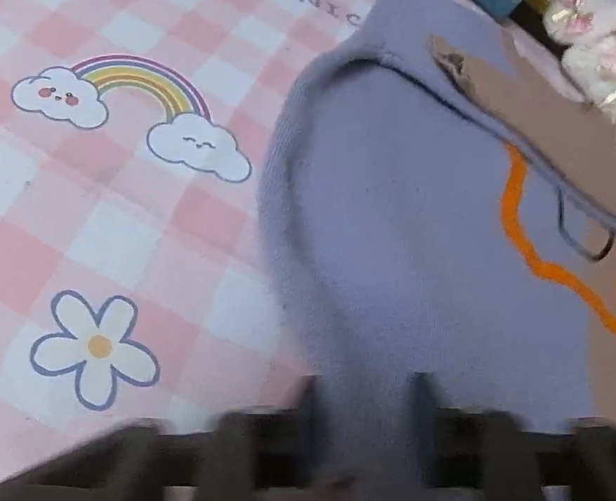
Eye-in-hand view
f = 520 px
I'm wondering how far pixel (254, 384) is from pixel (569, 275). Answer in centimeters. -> Close to 20.4 cm.
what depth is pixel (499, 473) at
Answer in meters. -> It's about 0.075 m away.
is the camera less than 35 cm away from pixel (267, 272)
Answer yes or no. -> Yes
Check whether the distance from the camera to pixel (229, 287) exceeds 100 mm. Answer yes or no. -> Yes
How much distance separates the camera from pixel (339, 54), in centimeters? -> 26.7 cm from the camera.
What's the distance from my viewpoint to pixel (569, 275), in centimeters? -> Somewhere near 27.9 cm.
